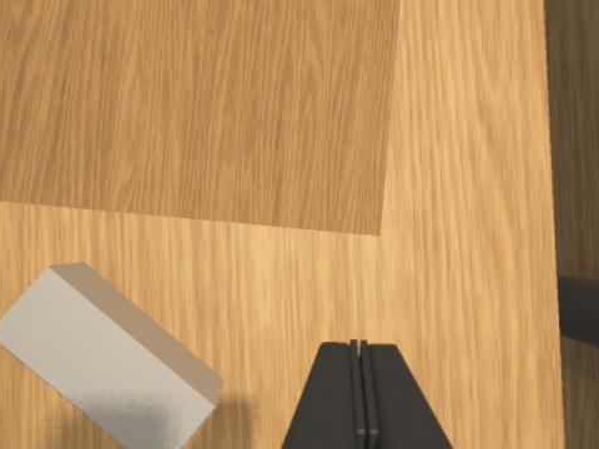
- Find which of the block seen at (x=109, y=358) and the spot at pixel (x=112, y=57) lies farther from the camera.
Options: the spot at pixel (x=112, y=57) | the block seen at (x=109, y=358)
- the spot at pixel (x=112, y=57)
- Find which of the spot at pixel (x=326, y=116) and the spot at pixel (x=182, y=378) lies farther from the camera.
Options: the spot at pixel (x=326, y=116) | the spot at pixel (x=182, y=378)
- the spot at pixel (x=326, y=116)
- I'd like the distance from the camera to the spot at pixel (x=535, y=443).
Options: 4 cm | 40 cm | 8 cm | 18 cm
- 40 cm
